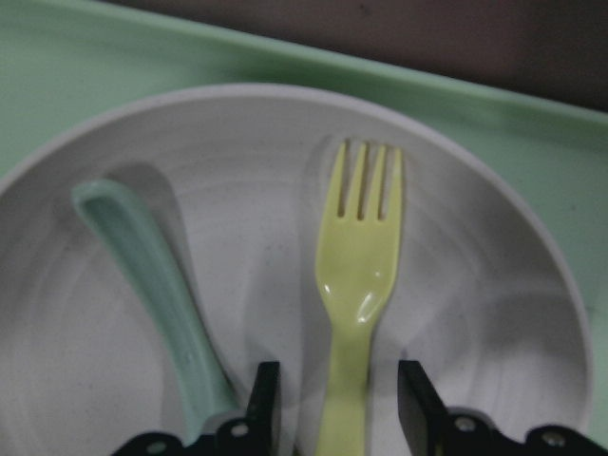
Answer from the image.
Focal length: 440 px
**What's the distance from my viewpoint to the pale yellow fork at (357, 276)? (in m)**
It's roughly 0.139 m from the lens.

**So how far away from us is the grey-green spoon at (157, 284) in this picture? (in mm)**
Around 139 mm.

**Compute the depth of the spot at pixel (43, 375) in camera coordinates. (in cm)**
The camera is 14.9 cm from the spot at pixel (43, 375).

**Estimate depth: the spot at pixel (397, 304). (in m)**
I'd say 0.148 m.

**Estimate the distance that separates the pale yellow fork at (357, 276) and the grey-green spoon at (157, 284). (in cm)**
Approximately 6.3 cm.

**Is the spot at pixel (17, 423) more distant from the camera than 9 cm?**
Yes

